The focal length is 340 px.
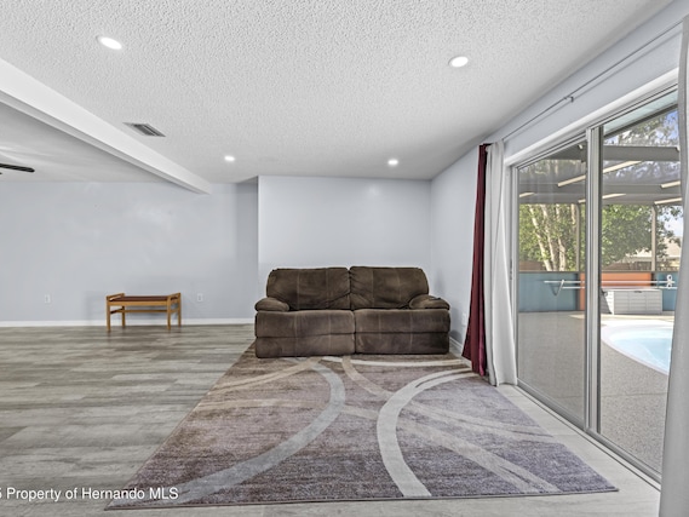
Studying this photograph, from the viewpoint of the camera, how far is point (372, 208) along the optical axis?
5.46 m

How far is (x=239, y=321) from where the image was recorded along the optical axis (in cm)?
582

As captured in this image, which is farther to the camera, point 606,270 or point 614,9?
point 606,270

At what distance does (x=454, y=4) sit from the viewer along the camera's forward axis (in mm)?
1603

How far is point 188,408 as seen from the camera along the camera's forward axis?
2655mm

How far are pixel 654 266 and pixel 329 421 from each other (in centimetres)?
221

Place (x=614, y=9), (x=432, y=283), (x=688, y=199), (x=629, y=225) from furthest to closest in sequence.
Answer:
(x=432, y=283), (x=629, y=225), (x=614, y=9), (x=688, y=199)

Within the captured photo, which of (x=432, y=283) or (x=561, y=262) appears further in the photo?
(x=432, y=283)

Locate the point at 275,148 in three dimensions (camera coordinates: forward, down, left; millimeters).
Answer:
(3849, -1240, 776)

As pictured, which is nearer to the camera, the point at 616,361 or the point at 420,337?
the point at 616,361

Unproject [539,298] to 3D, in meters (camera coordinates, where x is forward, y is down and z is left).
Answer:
(2.87, 0.34, -1.64)

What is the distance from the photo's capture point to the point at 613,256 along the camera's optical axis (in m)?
2.14

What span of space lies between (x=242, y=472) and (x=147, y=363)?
247cm

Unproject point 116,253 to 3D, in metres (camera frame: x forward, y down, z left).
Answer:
(5.75, -0.08, 3.82)

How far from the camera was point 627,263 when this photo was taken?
2.06m

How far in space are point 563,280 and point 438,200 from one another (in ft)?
8.91

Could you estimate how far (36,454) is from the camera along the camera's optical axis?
6.68 ft

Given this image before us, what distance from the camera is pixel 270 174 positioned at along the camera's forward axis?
519cm

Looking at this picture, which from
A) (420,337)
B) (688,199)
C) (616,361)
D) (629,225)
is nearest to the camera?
(688,199)

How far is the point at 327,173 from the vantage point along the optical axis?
5.11m

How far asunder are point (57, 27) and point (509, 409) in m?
3.71

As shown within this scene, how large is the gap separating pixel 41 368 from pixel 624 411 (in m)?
5.26

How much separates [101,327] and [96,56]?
492cm
